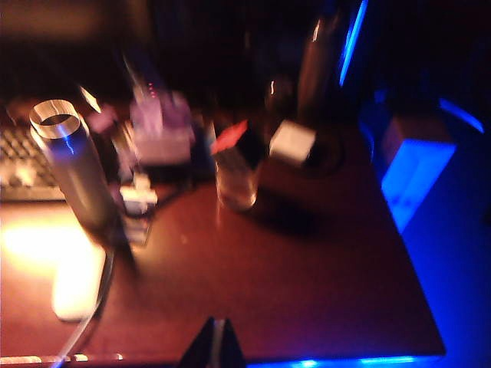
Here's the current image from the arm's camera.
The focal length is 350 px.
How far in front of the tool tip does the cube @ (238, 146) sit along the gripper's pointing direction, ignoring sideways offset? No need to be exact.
Approx. 0.43 meters.
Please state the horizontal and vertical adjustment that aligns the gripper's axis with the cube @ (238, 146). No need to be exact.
0.02 meters left, 0.13 meters down.
